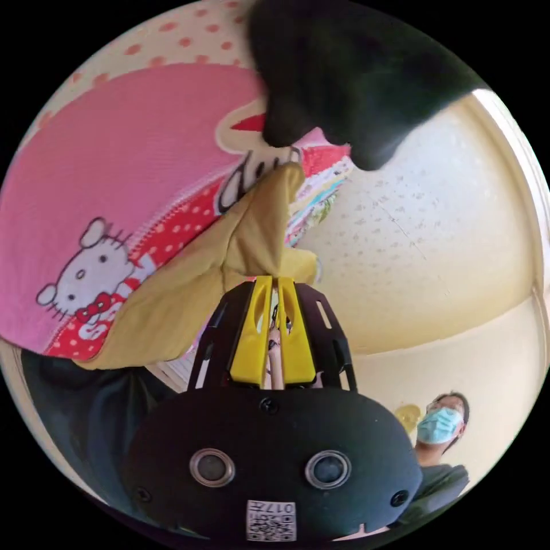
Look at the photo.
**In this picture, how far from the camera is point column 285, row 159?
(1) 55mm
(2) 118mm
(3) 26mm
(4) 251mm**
4

